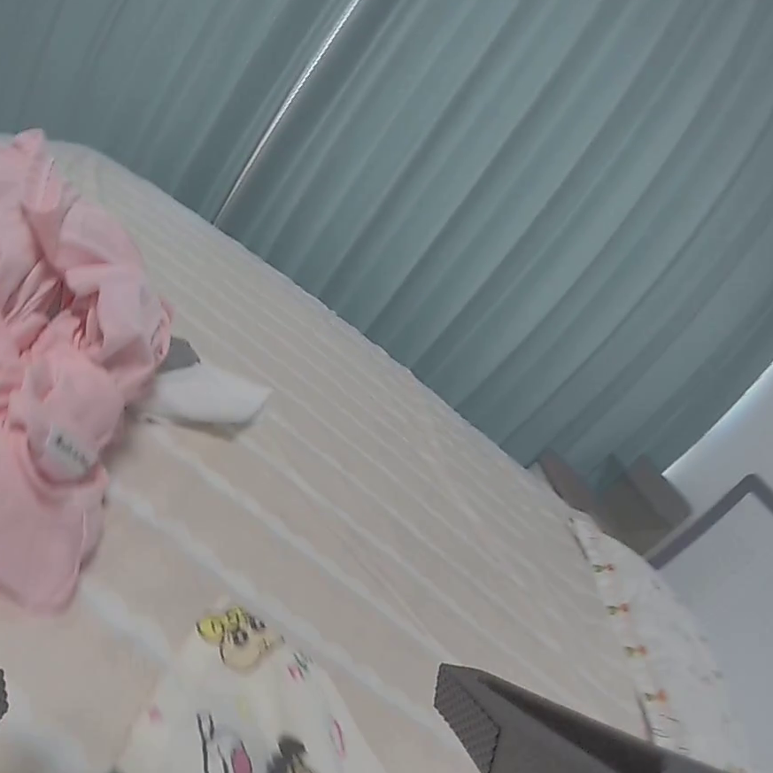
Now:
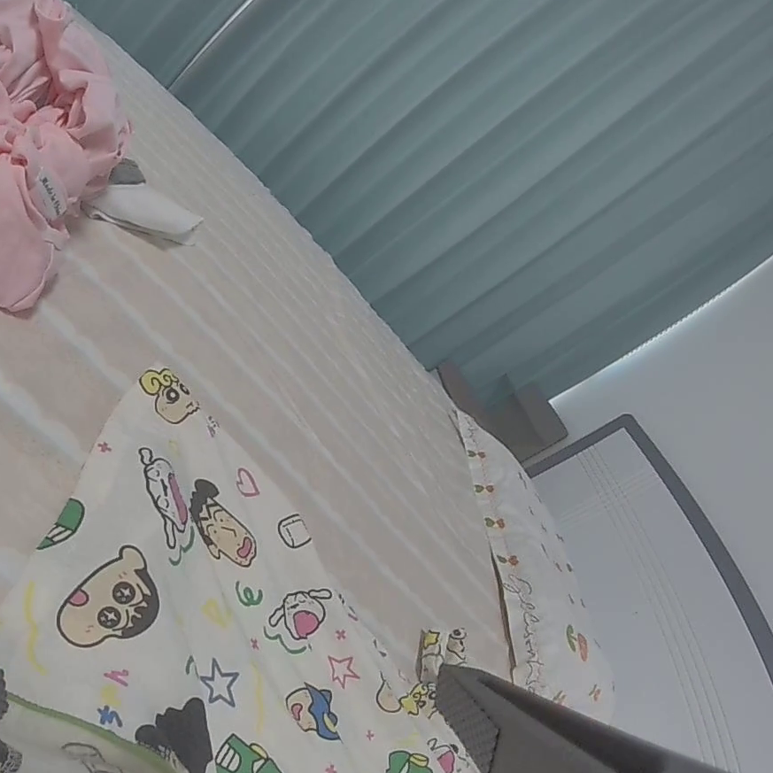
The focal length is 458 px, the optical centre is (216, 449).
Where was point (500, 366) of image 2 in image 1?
[606, 445]
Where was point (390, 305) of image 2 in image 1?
[478, 404]
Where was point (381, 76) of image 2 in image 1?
[426, 166]
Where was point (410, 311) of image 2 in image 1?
[501, 405]
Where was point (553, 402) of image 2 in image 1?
[668, 474]
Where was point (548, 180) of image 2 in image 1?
[619, 236]
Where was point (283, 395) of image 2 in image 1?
[391, 597]
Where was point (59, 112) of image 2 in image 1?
[76, 322]
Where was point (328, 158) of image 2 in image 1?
[389, 261]
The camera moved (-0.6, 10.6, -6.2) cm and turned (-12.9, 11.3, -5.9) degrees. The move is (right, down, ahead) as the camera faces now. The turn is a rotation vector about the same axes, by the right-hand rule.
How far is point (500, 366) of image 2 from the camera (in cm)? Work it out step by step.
Same point in image 1: (606, 445)
Lens distortion: too large to triangulate
Depth ≈ 147.0 cm
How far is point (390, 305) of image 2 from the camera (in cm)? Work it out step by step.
Same point in image 1: (478, 404)
Lens distortion: too large to triangulate
Depth ≈ 143.0 cm
